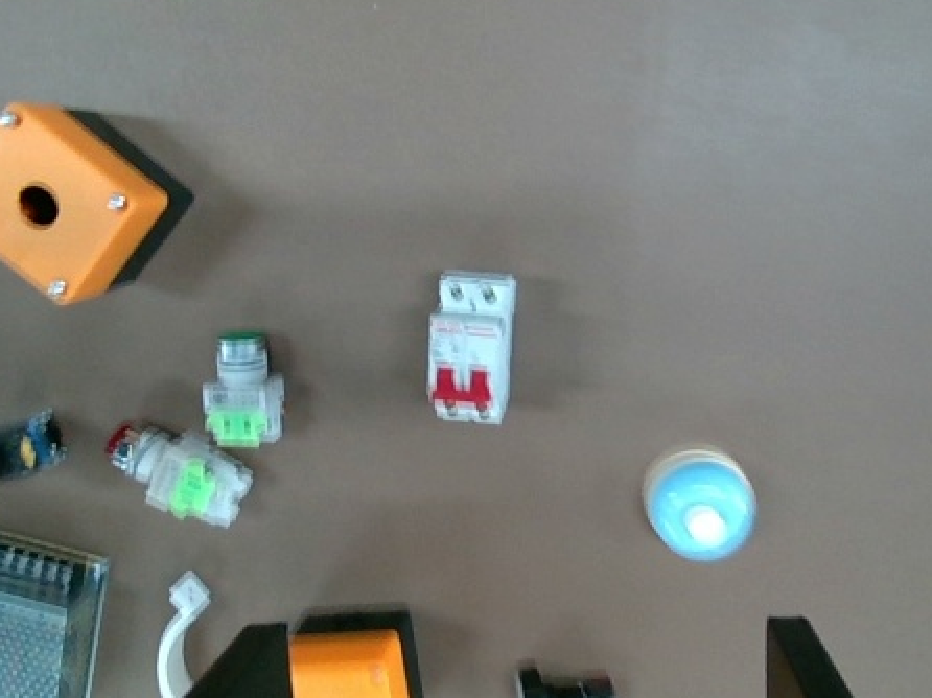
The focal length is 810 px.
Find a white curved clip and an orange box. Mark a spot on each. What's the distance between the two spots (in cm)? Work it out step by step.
White curved clip: at (189, 596), depth ≈ 52.0 cm
Orange box: at (59, 195), depth ≈ 40.9 cm
Offset across the image ≈ 24.0 cm
Depth offset = 52.0 - 40.9 = 11.1 cm
Total distance = √(offset across the image² + depth offset²) = √(24.0² + 11.1²) = 26.4 cm
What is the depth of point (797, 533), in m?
0.507
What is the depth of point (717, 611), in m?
0.521
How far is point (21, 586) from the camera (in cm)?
49.8
